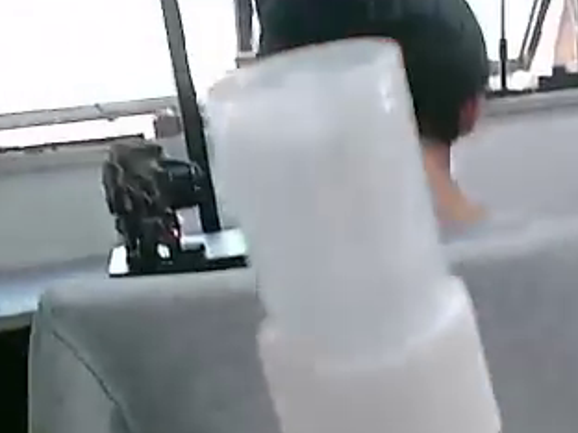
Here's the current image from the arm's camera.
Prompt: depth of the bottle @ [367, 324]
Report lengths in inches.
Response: The bottle @ [367, 324] sits about 3.3 inches away.

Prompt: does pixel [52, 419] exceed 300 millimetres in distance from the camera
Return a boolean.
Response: true

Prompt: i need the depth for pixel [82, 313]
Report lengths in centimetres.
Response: Its depth is about 54.5 centimetres.

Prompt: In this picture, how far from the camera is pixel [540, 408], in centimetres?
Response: Roughly 54.9 centimetres.

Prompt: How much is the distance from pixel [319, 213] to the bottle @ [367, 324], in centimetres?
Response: Around 1.3 centimetres, point to point.

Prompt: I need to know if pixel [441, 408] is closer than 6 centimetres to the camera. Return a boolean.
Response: false

